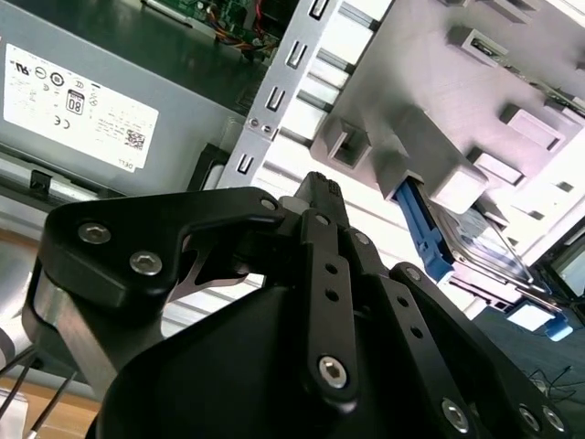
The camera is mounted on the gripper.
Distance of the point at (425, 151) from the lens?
about 26.9 centimetres
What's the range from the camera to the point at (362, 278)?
about 10.6 centimetres
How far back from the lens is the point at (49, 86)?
about 18.6 centimetres
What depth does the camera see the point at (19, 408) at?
about 81.5 centimetres
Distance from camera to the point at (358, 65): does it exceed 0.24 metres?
yes
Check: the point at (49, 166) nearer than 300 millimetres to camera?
yes
